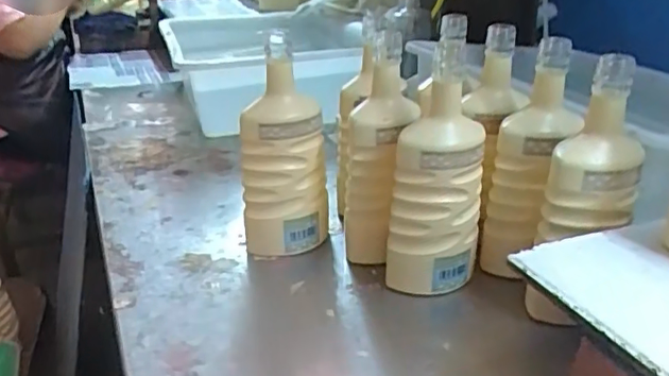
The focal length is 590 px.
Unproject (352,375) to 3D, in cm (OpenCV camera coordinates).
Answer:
(1.6, 16.8, 53.4)

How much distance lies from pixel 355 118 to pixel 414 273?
0.178m

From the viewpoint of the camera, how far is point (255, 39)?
1200 millimetres

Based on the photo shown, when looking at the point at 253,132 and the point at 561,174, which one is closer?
the point at 561,174

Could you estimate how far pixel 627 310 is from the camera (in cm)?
44.7

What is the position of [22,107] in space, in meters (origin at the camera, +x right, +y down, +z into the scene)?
(-0.694, -0.178, 1.322)

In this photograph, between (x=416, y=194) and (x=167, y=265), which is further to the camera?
(x=167, y=265)

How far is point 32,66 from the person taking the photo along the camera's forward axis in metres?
1.254

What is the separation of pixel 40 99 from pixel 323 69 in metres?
0.714

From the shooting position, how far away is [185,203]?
32.64 inches

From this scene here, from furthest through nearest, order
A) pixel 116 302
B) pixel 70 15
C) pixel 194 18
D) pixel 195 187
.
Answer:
pixel 70 15 > pixel 194 18 > pixel 195 187 > pixel 116 302

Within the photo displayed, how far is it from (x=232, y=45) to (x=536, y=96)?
71.6 centimetres

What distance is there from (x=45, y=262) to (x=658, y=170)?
4.759ft

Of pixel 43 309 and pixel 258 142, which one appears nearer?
pixel 258 142

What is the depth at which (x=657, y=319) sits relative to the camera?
1.426 ft

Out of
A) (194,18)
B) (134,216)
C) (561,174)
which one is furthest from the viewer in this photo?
(194,18)

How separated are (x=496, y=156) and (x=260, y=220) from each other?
0.276 meters

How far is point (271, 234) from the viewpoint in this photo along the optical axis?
701 mm

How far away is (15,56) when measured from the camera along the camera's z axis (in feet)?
4.026

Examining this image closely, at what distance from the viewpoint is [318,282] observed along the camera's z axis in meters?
0.669

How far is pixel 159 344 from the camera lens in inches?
22.42

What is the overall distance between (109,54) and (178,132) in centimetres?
34.4

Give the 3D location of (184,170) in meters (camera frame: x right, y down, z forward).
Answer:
(-0.230, -0.027, 0.910)
